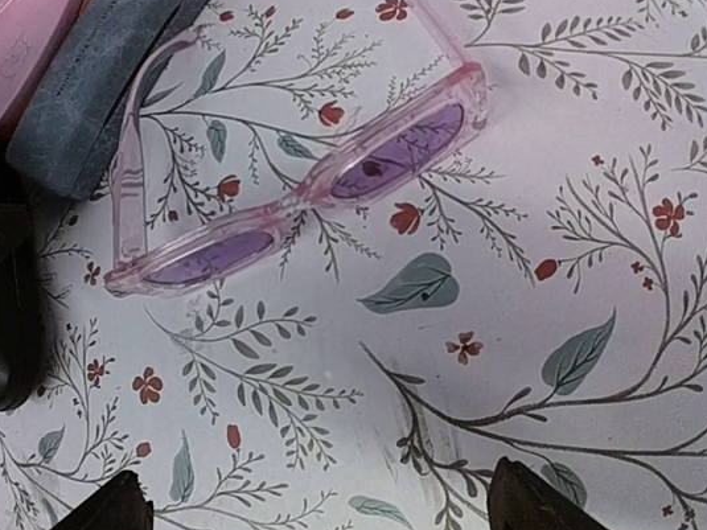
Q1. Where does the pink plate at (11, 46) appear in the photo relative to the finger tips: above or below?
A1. Above.

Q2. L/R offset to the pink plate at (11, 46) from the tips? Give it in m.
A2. Left by 0.252 m.

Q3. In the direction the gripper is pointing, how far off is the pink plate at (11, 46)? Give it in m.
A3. 0.275 m.

